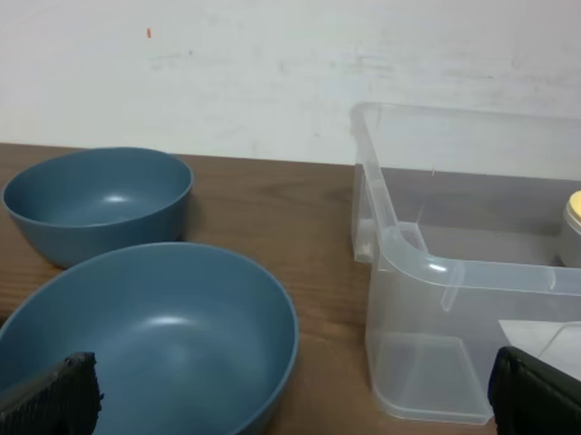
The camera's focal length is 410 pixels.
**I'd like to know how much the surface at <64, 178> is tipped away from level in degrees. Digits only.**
79

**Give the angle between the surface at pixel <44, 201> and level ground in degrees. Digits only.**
76

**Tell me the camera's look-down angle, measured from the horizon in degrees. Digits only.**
31

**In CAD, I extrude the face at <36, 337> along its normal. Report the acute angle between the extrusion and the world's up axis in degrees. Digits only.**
74

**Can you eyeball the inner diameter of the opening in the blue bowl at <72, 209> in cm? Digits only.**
15.8

